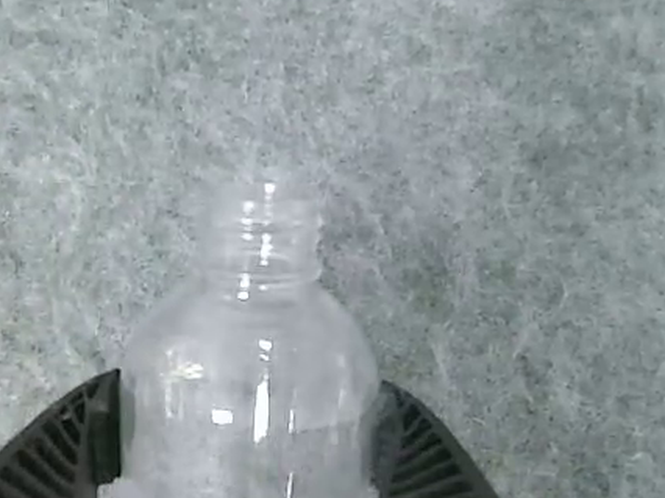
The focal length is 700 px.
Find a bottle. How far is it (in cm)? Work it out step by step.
Location: (252, 378)
Endpoints: (122, 418), (369, 425)
Apparent size = √((369 - 122)² + (425 - 418)²) = 247 px
Real size ≈ 4.8 cm
Depth = focal length × real size / apparent size = 700 × 4.8 / 247 = 13.6 cm
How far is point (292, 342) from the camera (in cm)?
13.9
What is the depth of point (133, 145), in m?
0.188
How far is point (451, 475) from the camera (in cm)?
10.9
